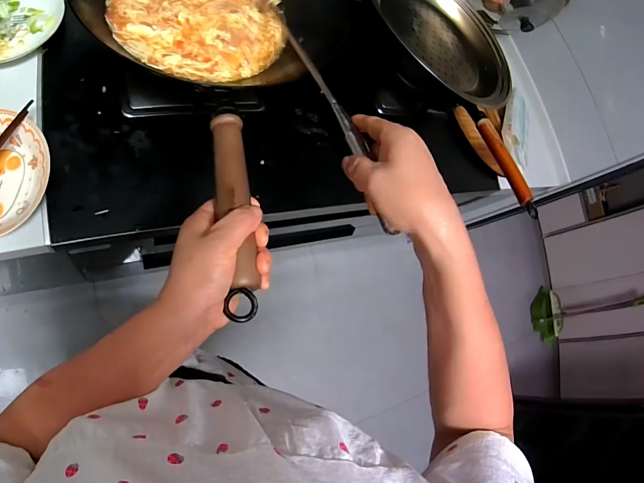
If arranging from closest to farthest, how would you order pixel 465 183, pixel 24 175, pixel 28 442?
pixel 28 442
pixel 24 175
pixel 465 183

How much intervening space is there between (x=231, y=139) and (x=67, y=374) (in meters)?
0.234

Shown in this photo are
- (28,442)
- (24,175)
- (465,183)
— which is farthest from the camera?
(465,183)

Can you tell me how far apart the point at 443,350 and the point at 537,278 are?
219.3 cm

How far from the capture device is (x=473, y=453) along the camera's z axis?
0.258m

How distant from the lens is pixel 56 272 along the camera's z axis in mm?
848

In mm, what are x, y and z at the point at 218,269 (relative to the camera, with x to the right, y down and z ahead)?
(-73, 20, 268)

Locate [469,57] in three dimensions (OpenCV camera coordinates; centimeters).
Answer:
(31.7, -35.5, 68.1)

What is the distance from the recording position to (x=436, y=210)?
266mm

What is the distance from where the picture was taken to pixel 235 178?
310 millimetres

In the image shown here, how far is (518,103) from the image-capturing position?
0.877 metres

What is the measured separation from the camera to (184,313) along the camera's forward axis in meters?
0.257

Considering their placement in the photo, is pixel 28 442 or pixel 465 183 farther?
pixel 465 183

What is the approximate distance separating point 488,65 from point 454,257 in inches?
23.72

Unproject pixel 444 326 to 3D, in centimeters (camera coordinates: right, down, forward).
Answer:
(10.0, 6.4, 29.6)

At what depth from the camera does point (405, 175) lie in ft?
0.870

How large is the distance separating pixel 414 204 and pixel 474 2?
0.867m

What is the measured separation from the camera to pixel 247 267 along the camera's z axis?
0.289 m

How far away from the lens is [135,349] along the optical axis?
0.794 ft

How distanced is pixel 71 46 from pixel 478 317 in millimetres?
617

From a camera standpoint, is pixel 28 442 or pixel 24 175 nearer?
pixel 28 442

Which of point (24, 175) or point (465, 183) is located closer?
point (24, 175)

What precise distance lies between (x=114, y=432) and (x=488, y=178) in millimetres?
873
